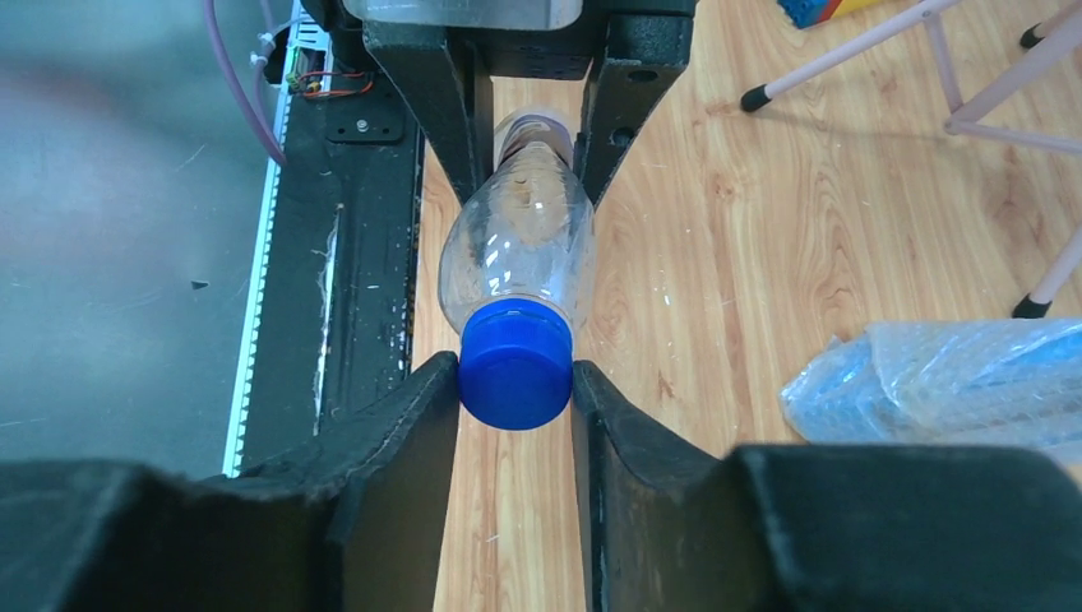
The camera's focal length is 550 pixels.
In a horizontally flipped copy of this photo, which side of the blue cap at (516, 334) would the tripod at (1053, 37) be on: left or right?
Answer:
Left
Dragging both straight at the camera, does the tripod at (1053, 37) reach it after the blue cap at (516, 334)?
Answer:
Yes
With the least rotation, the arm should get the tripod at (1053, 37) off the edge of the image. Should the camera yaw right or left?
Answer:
Left
